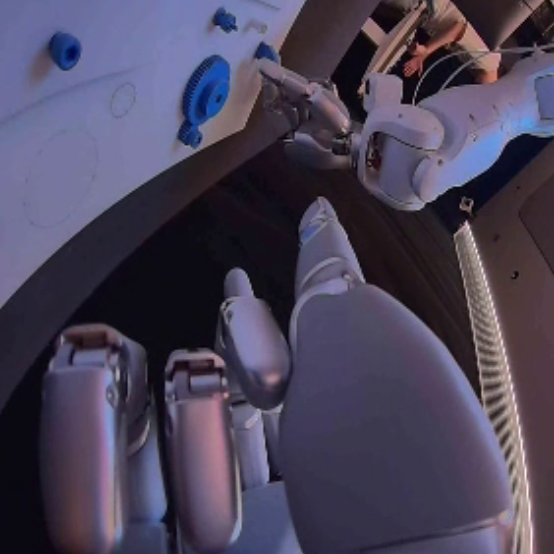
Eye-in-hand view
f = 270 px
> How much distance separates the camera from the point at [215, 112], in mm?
268 millimeters
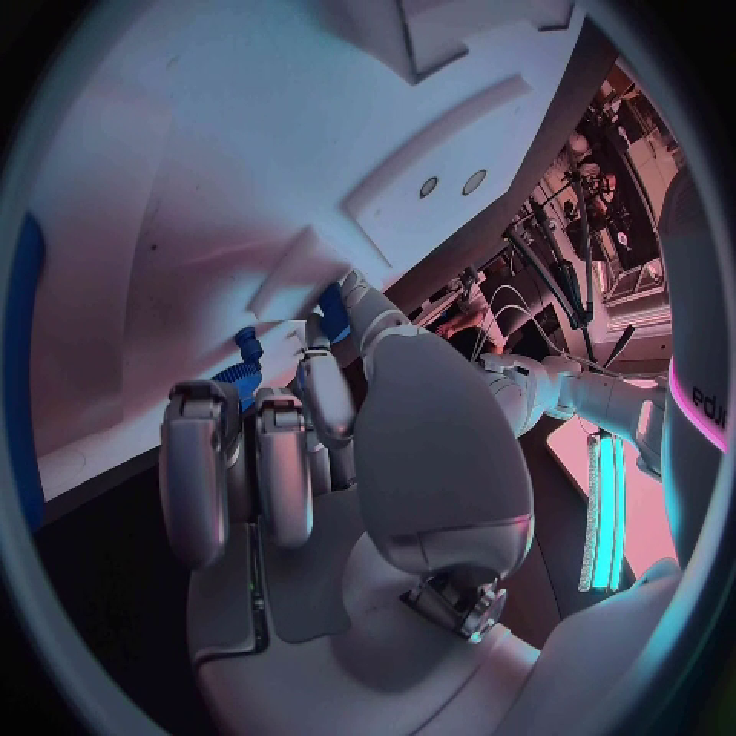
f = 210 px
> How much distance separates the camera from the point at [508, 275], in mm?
1111 millimeters
